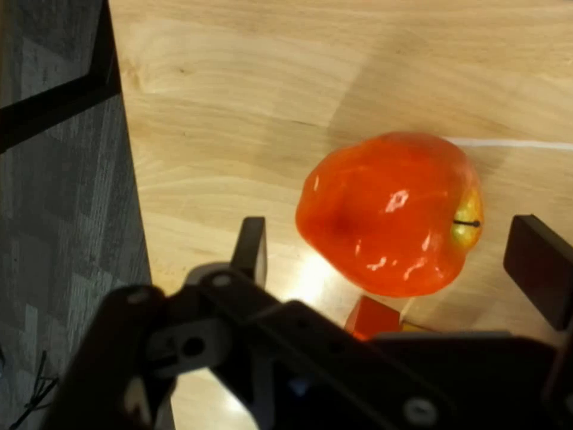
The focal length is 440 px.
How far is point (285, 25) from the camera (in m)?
0.22
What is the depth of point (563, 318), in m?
0.13
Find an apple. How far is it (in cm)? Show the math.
Location: (390, 214)
Edge pixels: (326, 260), (479, 185)
Apparent size = √((479 - 326)² + (260 - 185)²) = 170 px
Physical size ≈ 7.3 cm
Depth = focal length · physical size / apparent size = 440 · 7.3 / 170 = 18.9 cm
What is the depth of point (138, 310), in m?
0.10
